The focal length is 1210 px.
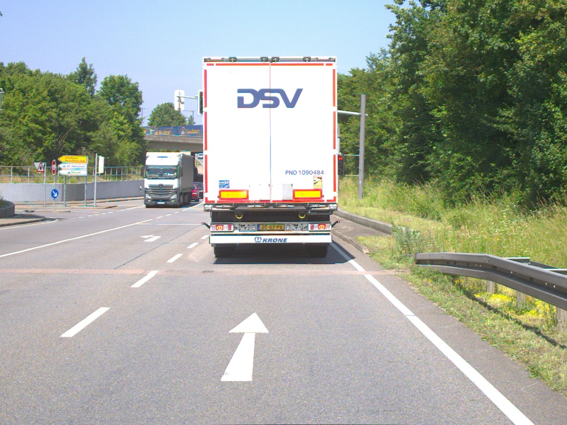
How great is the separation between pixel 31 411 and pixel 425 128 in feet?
147

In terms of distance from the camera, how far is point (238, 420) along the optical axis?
7917mm

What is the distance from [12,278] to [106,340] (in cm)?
789

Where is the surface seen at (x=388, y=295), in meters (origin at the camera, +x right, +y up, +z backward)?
(1.45, -1.14, -16.72)

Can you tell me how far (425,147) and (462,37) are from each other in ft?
42.9

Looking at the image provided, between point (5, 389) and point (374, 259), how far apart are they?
16572mm

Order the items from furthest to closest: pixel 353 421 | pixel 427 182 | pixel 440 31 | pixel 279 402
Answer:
pixel 427 182 > pixel 440 31 > pixel 279 402 > pixel 353 421

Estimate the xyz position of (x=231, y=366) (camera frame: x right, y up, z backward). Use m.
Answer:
(-0.44, -1.29, -10.28)

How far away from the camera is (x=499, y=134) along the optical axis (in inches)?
1568

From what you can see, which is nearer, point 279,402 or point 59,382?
point 279,402

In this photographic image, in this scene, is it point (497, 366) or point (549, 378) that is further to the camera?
point (497, 366)

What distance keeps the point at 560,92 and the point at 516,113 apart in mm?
3972

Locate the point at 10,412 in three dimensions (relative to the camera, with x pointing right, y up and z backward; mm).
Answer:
(-1815, -1322, -8116)

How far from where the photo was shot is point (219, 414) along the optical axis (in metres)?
8.11

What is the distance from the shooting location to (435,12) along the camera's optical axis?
48.2 m

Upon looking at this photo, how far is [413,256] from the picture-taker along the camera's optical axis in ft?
77.7

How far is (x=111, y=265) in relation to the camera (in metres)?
22.5

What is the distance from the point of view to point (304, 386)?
30.2 ft

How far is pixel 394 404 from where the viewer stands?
8.41 metres

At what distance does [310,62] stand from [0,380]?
1431cm

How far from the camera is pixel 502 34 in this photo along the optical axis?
34.6 meters

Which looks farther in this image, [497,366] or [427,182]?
[427,182]

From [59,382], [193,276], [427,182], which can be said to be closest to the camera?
[59,382]
